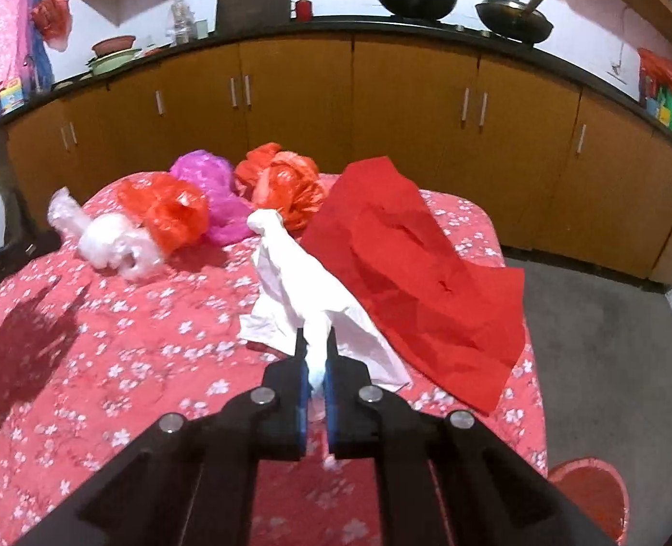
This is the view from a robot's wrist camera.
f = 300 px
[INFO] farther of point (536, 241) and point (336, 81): point (536, 241)
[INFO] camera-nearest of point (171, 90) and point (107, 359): point (107, 359)
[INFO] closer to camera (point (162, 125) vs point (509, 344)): point (509, 344)
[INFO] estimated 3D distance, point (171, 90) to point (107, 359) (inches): 45.3
